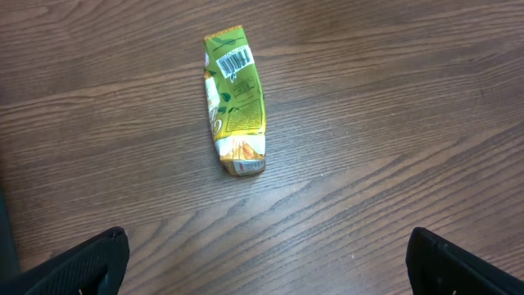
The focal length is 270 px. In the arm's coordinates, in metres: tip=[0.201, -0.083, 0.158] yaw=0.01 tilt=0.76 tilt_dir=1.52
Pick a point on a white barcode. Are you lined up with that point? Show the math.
White barcode: pixel (237, 58)
Spot straight below the gripper: (250, 235)
Error right in the image: about -0.016 m
Error up in the image: about 0.152 m
Image right, in the arm's axes = (cos(yaw), sin(yaw)) = (cos(0.01), sin(0.01)) = (1.000, 0.010)
Image up, in the arm's axes = (-sin(yaw), cos(yaw)) = (-0.010, 1.000)
Move = error right * image right + error up * image up = -0.016 * (1.000, 0.010) + 0.152 * (-0.010, 1.000) = (-0.018, 0.152) m
New position = tip + move = (0.201, -0.083) + (-0.018, 0.152) = (0.183, 0.069) m
Distance to move = sqrt((-0.018)^2 + 0.152^2) = 0.153 m
Lined up (within 0.02 m)? 0.153 >= 0.02, so no
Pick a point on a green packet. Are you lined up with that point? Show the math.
Green packet: pixel (233, 87)
Spot straight below the gripper: (250, 235)
Error right in the image: about -0.020 m
Error up in the image: about 0.128 m
Image right, in the arm's axes = (cos(yaw), sin(yaw)) = (cos(0.01), sin(0.01)) = (1.000, 0.010)
Image up, in the arm's axes = (-sin(yaw), cos(yaw)) = (-0.010, 1.000)
Move = error right * image right + error up * image up = -0.020 * (1.000, 0.010) + 0.128 * (-0.010, 1.000) = (-0.021, 0.128) m
New position = tip + move = (0.201, -0.083) + (-0.021, 0.128) = (0.180, 0.045) m
Distance to move = sqrt((-0.021)^2 + 0.128^2) = 0.130 m
Lined up (within 0.02 m)? 0.130 >= 0.02, so no
